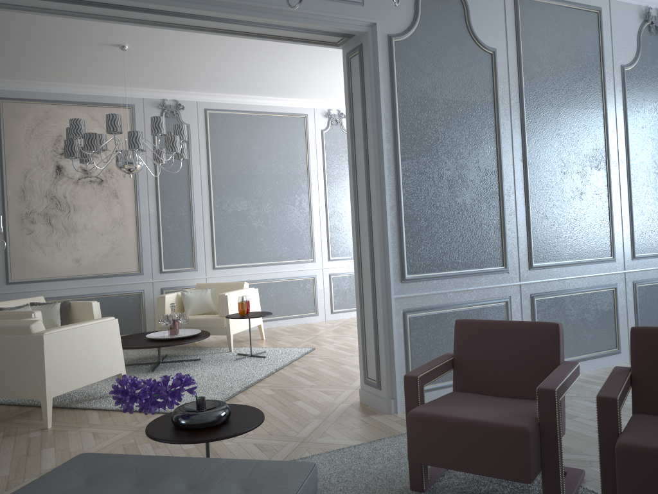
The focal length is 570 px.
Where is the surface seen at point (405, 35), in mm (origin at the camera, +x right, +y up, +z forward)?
(447, 1184, 3343)

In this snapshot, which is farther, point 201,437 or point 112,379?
point 112,379

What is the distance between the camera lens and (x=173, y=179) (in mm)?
6330

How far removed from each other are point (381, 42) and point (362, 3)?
0.79 ft

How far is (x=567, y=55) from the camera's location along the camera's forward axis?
13.0 ft

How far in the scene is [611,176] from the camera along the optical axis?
4129 mm

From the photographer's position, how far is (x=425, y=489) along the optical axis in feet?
7.29

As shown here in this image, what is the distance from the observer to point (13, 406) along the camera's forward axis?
3.87 metres

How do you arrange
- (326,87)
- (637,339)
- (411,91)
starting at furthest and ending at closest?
(326,87) > (411,91) > (637,339)

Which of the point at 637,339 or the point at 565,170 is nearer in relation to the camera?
the point at 637,339

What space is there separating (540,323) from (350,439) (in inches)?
45.0

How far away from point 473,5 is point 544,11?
62 centimetres

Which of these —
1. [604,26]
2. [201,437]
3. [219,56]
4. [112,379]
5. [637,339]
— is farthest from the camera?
[219,56]

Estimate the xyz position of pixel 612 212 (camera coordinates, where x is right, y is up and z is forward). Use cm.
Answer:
(204, 18, 410)

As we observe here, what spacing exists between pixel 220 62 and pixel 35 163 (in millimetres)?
2151

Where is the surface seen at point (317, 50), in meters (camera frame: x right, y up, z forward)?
(-0.11, 1.70, 5.21)

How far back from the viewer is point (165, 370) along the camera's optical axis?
4697 mm

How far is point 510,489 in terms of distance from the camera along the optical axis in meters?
2.20

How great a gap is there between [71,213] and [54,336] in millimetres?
2746

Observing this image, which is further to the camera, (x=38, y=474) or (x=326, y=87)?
(x=326, y=87)

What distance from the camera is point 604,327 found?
4.05m

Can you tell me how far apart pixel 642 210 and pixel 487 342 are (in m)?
2.57

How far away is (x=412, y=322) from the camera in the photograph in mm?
3327
